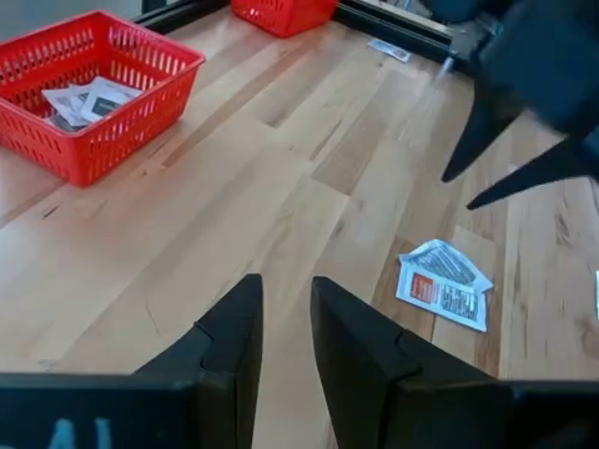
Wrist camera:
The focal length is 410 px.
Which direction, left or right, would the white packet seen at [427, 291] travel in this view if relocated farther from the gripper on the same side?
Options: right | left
right
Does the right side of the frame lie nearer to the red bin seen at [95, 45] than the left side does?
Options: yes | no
no
